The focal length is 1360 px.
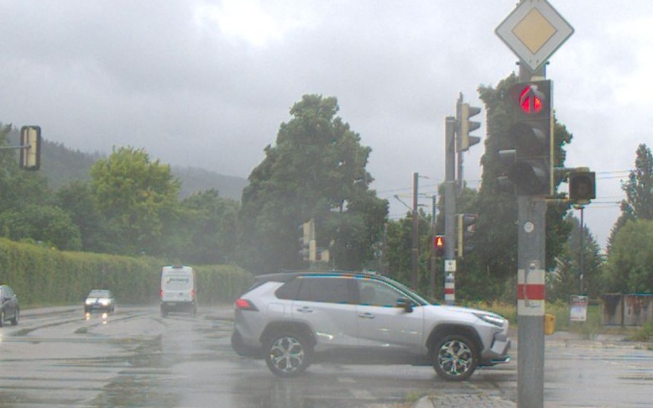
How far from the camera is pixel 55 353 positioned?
2942cm

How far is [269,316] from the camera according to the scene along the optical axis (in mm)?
21949

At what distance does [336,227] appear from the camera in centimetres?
5821

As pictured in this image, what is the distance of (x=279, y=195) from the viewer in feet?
195

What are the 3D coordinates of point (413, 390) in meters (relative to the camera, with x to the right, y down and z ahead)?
(1.26, 2.58, 19.59)

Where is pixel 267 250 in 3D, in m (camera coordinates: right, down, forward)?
(-3.07, 2.29, 69.72)

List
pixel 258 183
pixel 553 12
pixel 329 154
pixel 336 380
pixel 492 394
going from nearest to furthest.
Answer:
pixel 553 12 → pixel 492 394 → pixel 336 380 → pixel 329 154 → pixel 258 183

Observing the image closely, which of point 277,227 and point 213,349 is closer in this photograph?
point 213,349

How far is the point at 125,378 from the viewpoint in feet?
71.5

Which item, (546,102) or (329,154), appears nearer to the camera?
(546,102)

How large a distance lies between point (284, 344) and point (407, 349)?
2009 mm

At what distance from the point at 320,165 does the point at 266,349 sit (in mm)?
39561

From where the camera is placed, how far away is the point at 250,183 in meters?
71.4

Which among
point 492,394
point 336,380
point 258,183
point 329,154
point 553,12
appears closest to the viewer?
point 553,12

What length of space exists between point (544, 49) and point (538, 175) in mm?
38783

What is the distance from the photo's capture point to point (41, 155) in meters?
42.9

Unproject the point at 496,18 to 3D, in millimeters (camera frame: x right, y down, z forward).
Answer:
(1741, -1816, 14146)

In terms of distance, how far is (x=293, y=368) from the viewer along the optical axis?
21.9m

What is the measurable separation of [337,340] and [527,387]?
1502 centimetres

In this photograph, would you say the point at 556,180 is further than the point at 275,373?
Yes

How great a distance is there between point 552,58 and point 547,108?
38.6 metres

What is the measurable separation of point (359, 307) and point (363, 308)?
0.09m

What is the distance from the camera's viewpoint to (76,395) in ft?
59.7
